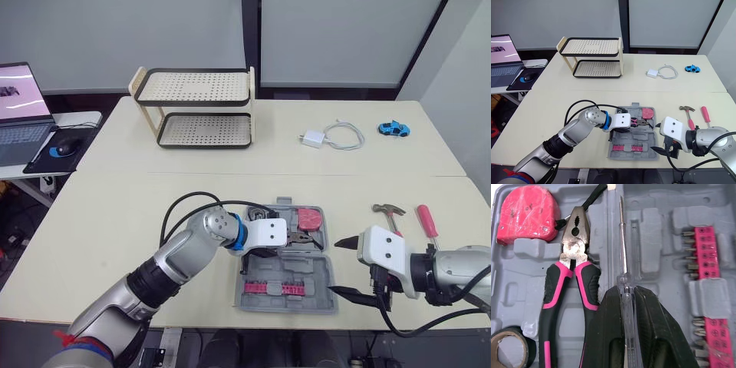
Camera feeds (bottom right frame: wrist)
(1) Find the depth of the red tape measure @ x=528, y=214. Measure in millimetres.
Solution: 145
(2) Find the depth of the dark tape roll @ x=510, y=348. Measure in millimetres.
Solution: 135
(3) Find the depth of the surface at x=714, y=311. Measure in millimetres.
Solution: 115
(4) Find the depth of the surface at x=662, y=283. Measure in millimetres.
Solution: 131
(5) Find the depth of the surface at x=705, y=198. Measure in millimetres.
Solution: 144
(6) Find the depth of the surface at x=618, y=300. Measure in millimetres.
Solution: 81
